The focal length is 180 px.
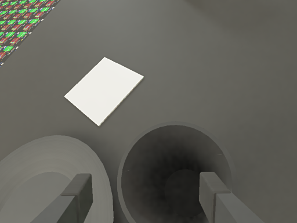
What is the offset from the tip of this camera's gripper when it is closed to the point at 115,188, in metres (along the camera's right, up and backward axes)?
(-0.039, -0.053, -0.121)

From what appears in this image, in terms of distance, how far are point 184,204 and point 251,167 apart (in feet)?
0.260

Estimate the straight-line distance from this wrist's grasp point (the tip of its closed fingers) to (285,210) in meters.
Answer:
0.152

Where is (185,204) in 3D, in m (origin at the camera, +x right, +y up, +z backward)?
(0.038, -0.095, -0.179)

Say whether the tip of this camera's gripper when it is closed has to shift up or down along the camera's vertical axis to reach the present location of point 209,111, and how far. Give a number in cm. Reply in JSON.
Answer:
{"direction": "up", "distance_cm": 3.9}

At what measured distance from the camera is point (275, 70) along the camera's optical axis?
0.231m

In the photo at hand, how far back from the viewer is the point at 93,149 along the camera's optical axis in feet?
0.810

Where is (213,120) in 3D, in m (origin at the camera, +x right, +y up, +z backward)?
(0.081, -0.011, -0.220)

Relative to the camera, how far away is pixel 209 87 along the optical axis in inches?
9.66

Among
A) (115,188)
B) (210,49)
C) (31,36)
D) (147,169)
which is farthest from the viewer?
(31,36)

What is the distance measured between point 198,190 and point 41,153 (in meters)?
0.219

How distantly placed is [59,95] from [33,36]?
0.277m

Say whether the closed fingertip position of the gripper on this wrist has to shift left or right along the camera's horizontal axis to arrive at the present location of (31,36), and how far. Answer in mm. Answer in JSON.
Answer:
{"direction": "left", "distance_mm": 318}

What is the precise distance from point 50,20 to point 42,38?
3.03 inches

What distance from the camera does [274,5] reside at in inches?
11.38

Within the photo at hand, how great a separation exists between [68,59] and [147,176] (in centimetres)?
32.7

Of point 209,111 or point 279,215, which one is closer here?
point 279,215

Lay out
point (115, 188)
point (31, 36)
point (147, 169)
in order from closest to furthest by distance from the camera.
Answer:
point (147, 169), point (115, 188), point (31, 36)

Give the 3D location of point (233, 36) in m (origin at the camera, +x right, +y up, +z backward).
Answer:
(0.136, 0.120, -0.280)

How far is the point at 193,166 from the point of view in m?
0.183

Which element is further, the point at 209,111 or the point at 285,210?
the point at 209,111

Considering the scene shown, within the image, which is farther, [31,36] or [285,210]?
[31,36]

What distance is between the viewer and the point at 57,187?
22.9cm

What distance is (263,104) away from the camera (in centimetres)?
21.3

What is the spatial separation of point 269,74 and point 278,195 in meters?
0.148

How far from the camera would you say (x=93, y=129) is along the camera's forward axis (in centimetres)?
26.5

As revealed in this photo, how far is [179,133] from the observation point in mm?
134
